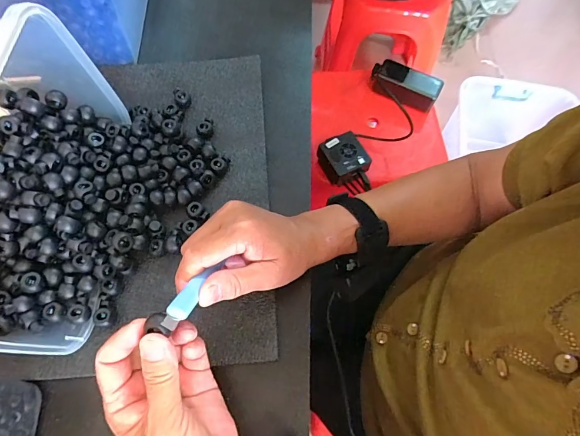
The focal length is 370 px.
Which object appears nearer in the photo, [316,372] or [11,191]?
[11,191]

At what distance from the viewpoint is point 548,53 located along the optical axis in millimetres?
1667

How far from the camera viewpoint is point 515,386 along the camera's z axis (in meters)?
0.25

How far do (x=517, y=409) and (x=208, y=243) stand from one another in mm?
241

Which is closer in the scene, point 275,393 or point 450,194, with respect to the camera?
point 275,393

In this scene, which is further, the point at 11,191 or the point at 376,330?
the point at 376,330

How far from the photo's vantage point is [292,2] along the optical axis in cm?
48.7

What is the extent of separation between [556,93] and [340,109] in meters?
0.78

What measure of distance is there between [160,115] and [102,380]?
0.26 meters

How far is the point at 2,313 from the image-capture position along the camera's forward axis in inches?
11.71

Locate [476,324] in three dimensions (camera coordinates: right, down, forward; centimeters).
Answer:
(15.5, 8.8, 30.6)

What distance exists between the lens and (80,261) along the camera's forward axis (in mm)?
317

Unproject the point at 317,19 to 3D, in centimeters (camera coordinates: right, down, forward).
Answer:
(11.0, -77.7, 144.2)

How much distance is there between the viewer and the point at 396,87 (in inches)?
29.42

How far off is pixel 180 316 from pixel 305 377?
0.480 feet

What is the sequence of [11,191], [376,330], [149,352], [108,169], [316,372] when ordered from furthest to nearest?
[316,372] > [376,330] > [108,169] > [11,191] > [149,352]

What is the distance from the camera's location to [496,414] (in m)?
0.26

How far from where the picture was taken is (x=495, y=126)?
1.21m

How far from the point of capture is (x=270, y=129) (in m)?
0.41

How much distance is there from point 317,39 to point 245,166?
1301 millimetres

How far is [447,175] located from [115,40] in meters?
0.38

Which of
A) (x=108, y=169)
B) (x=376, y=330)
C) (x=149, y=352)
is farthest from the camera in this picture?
(x=376, y=330)

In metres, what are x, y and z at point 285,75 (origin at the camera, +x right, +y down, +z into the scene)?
(-0.005, -0.174, 0.447)
